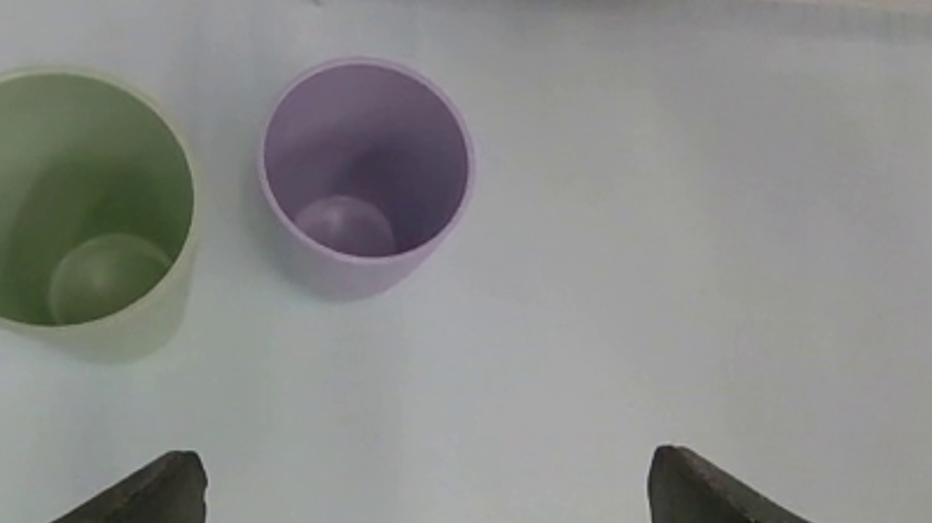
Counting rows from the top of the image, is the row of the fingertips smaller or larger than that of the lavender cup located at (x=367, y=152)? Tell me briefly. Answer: The row number is larger for the fingertips.
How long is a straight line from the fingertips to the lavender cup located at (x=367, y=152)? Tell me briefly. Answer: Something like 0.262 m.
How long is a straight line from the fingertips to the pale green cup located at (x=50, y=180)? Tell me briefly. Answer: Something like 0.254 m.
